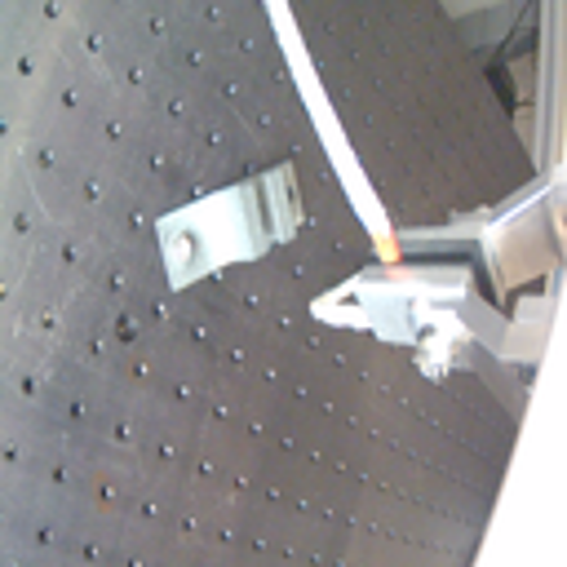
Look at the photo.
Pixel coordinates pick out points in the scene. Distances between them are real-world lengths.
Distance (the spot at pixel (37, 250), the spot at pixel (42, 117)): 2 inches.
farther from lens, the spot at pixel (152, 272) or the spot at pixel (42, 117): The spot at pixel (152, 272).
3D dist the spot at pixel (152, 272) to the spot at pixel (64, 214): 2 inches.
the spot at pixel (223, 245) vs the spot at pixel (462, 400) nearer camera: The spot at pixel (223, 245).
